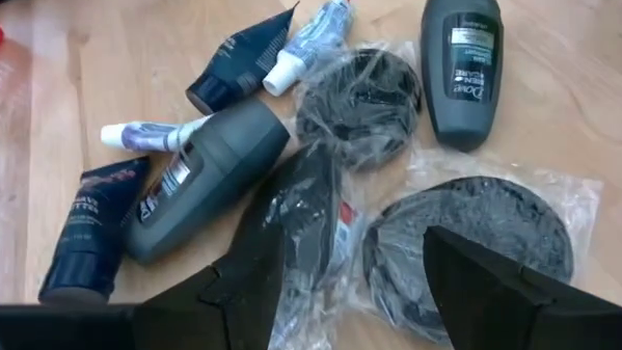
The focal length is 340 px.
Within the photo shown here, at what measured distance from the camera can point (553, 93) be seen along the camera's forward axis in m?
0.195

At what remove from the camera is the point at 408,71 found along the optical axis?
217 mm

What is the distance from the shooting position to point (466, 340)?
0.077m

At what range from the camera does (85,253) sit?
16.8cm

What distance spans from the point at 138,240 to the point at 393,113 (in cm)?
15.7

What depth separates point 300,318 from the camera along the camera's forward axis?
149 millimetres

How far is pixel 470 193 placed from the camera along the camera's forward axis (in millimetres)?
160

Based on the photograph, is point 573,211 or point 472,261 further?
point 573,211

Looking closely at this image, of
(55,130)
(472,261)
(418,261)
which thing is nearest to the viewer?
(472,261)

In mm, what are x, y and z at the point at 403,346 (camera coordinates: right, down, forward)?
(41, 77, 148)

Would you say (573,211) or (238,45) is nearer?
(573,211)

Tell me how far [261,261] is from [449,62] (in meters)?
0.159

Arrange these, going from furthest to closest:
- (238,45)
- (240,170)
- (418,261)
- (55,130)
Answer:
1. (55,130)
2. (238,45)
3. (240,170)
4. (418,261)

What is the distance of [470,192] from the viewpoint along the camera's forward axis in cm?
16.0

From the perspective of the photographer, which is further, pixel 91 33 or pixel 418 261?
pixel 91 33

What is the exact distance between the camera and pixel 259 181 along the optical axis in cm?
19.0

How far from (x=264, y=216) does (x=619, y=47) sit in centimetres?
23.7

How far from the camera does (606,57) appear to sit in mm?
200

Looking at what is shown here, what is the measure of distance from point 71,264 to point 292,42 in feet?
0.621

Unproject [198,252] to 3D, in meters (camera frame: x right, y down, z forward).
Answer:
(-0.064, 0.044, 0.193)

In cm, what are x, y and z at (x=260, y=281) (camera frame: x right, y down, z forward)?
(-1.2, 2.5, 7.8)

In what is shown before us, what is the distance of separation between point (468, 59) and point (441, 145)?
0.159ft

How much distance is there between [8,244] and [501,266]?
0.288 metres
